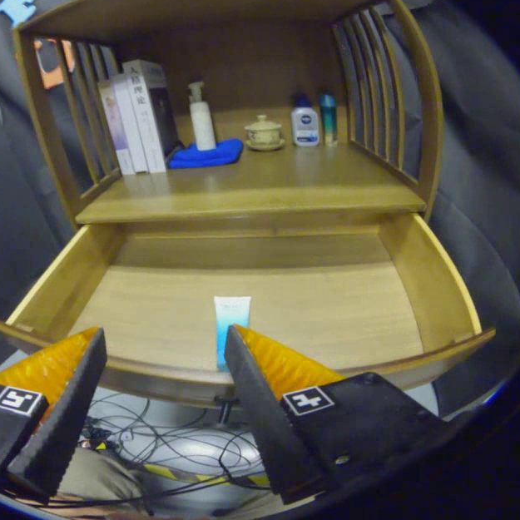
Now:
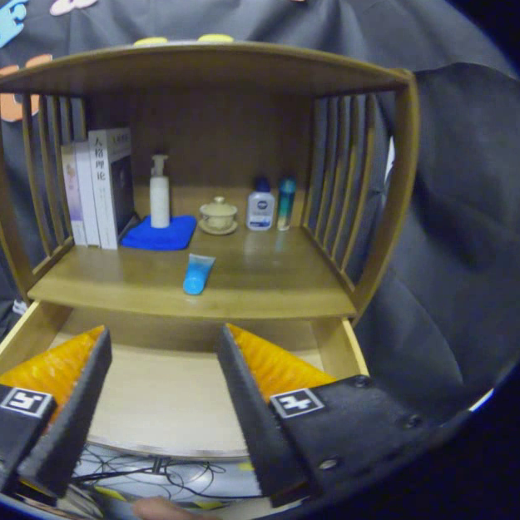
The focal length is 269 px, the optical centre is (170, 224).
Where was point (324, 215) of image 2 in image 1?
[366, 124]
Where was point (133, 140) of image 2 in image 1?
[167, 76]
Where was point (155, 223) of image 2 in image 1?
[201, 146]
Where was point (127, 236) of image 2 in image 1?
[175, 158]
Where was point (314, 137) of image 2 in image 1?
[338, 55]
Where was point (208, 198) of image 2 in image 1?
[251, 119]
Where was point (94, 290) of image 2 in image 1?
[147, 204]
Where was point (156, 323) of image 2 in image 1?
[216, 243]
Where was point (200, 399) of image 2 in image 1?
[272, 316]
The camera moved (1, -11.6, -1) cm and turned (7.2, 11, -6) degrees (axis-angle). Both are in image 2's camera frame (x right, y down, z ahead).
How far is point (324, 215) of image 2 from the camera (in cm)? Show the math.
Match in image 1: (366, 124)
Lens distortion: too large to triangulate
Estimated depth ~ 50.2 cm
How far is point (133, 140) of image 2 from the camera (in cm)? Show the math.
Match in image 1: (167, 76)
Lens distortion: too large to triangulate
Estimated depth ~ 59.5 cm
